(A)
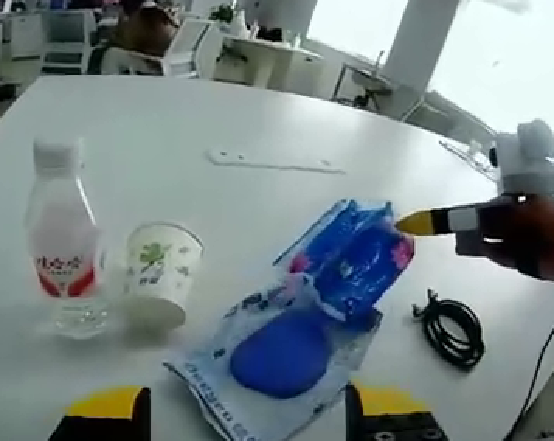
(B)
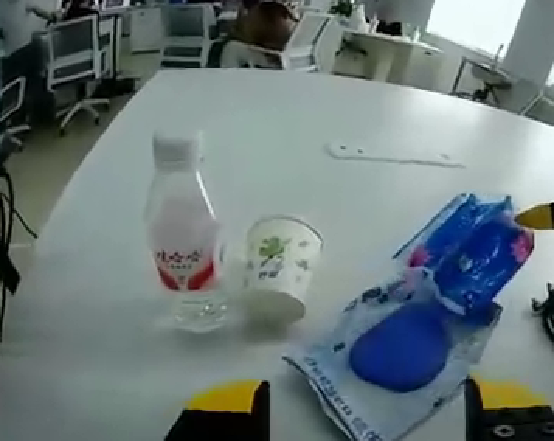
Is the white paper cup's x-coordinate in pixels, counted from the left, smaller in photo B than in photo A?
No.
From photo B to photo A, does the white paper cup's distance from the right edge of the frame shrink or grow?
Grow.
